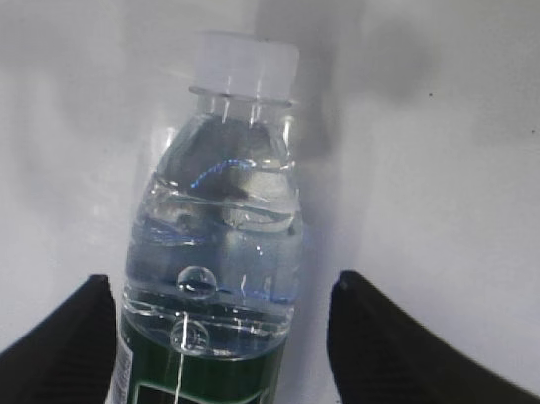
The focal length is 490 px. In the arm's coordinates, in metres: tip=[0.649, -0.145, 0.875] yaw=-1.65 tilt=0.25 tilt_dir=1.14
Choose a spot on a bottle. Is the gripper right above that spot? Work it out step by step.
Bottle: pixel (214, 258)
Spot straight below the gripper: (237, 239)
Gap right in the image ≈ -0.007 m
Gap up in the image ≈ -0.006 m
Image right, in the arm's axes = (cos(yaw), sin(yaw)) = (cos(-1.65), sin(-1.65)) = (-0.079, -0.997)
Image up, in the arm's axes = (-sin(yaw), cos(yaw)) = (0.997, -0.079)
Move = gap right * image right + gap up * image up = -0.007 * (-0.079, -0.997) + (-0.006) * (0.997, -0.079) = (-0.005, 0.007) m
Goal = tip + move = (0.649, -0.145) + (-0.005, 0.007) = (0.644, -0.138) m
Distance to move = sqrt((-0.005)^2 + 0.007^2) = 0.009 m
Lined up (within 0.02 m)? 0.009 < 0.02, so yes
